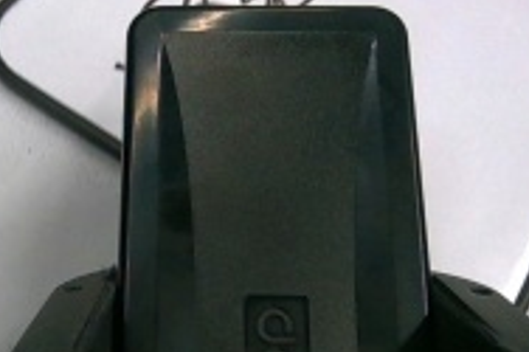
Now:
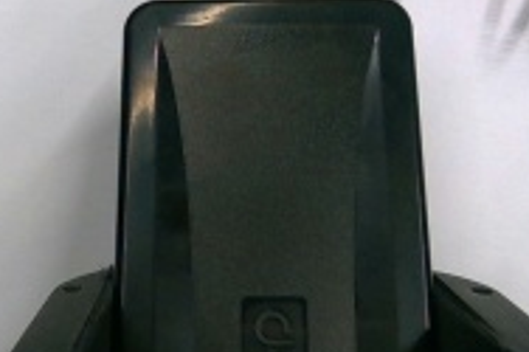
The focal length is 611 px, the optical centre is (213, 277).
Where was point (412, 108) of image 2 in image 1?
on the gripper
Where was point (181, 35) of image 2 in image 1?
moved
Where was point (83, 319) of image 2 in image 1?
on the gripper
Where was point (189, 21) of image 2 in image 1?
moved
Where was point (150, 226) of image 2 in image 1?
on the gripper
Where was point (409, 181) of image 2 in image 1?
on the gripper
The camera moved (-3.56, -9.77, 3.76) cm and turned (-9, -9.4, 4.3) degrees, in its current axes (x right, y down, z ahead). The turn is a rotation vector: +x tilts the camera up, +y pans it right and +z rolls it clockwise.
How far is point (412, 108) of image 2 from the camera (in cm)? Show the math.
In image 1: it moves with the camera, so can't triangulate
Depth by eye ~ 8.7 cm
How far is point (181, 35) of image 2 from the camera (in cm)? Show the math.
In image 1: it moved, so can't triangulate
Depth by eye ~ 8.9 cm
